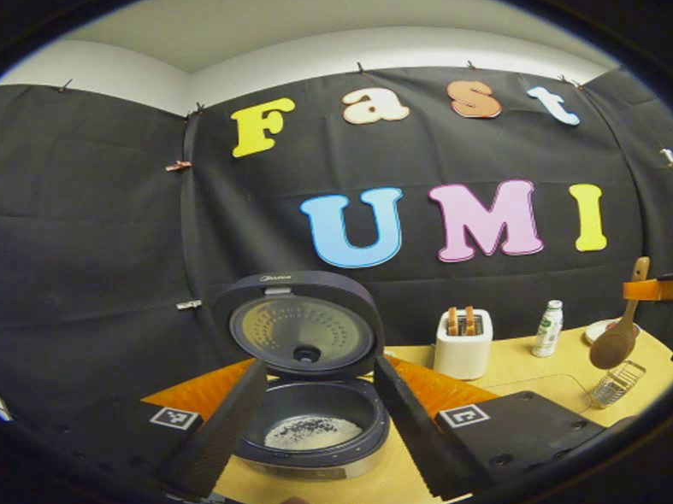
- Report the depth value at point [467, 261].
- approx. 784 mm
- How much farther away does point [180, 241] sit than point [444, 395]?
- approx. 897 mm
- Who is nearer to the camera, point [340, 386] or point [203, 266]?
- point [340, 386]
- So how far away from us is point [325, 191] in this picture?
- approx. 900 mm
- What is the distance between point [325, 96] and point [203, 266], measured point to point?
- approx. 909 mm
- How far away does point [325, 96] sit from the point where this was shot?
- approx. 888 mm
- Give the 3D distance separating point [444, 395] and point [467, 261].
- approx. 778 mm
